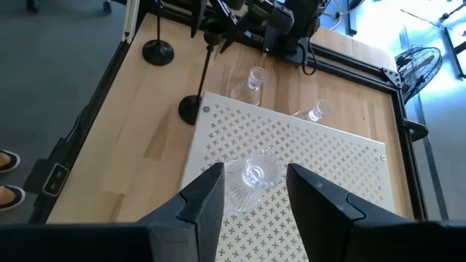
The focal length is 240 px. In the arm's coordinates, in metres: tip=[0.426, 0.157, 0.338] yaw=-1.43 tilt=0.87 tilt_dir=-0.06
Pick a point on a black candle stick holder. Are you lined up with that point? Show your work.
Black candle stick holder: at (188, 113)
Where the gripper would land, going straight down: (197, 231)
Offset right in the picture: about -0.038 m
Offset up in the picture: about 0.226 m
Picture right, in the arm's axes = (cos(yaw), sin(yaw)) = (cos(-1.43), sin(-1.43)) = (0.140, -0.990)
Picture up, in the arm's axes = (-sin(yaw), cos(yaw)) = (0.990, 0.140)
Move = offset right * picture right + offset up * picture up = -0.038 * (0.140, -0.990) + 0.226 * (0.990, 0.140) = (0.218, 0.069) m
New position = tip + move = (0.426, 0.157) + (0.218, 0.069) = (0.644, 0.226) m
Distance to move = sqrt(0.218^2 + 0.069^2) = 0.229 m
Lined up (within 0.02 m)? 0.229 >= 0.02, so no
